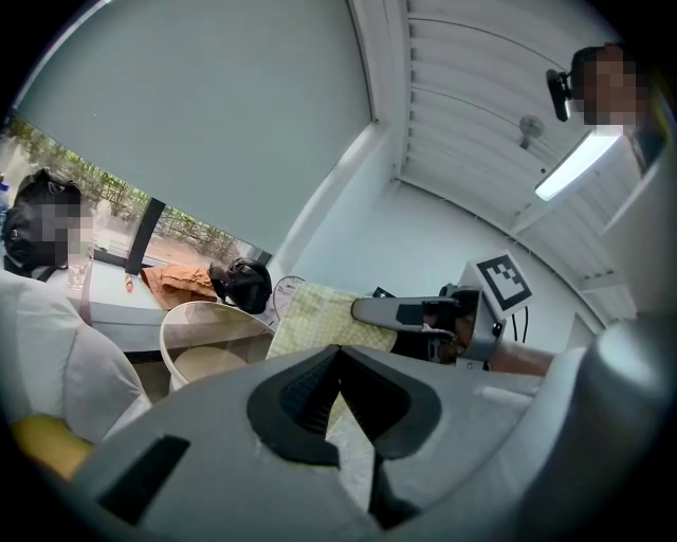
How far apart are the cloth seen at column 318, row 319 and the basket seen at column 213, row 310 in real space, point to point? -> 88 cm
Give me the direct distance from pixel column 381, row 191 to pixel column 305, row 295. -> 242 cm
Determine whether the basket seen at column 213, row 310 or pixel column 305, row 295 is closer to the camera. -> pixel column 305, row 295
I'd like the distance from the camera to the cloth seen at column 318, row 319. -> 18 cm
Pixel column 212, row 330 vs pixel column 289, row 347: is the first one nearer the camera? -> no
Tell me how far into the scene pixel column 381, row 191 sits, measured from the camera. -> 221 cm
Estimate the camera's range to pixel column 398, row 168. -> 216 cm
